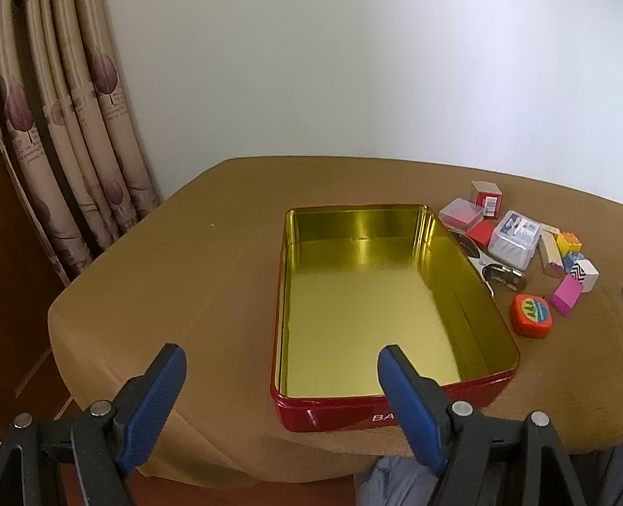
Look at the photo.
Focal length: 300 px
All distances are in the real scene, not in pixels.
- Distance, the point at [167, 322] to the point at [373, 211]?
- Approximately 0.268 metres.
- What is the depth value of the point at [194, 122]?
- The depth is 0.723 metres.
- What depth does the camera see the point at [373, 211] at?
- The camera is 0.352 metres from the point at [373, 211].
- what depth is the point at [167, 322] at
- Its depth is about 0.291 metres.
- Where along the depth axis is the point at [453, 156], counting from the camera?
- 0.602 metres.
